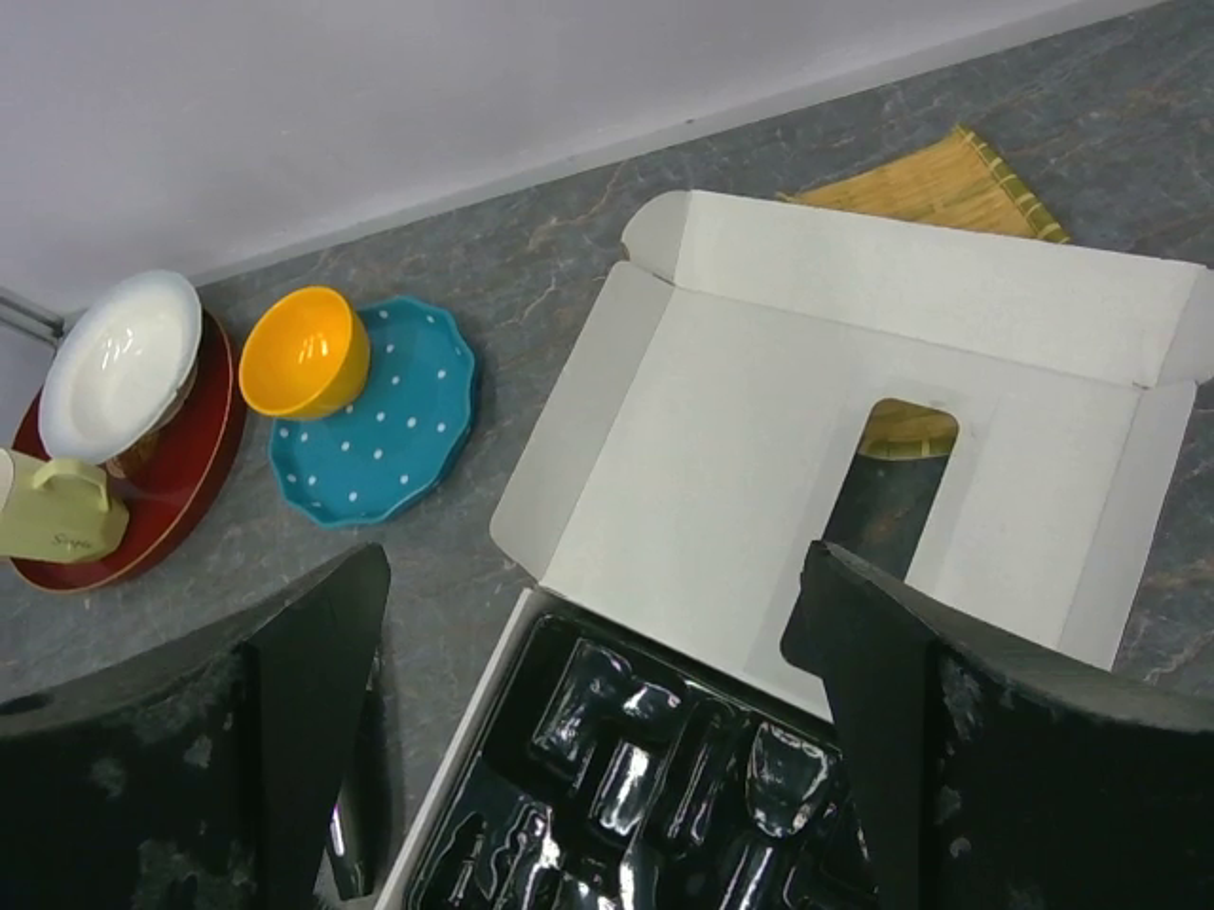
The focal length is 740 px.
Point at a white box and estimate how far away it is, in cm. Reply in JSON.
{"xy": [672, 491], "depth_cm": 42.5}
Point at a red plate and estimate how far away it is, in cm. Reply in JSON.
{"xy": [171, 493], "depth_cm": 66.8}
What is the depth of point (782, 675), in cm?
37.2
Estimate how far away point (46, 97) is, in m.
0.595
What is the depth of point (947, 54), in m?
0.539
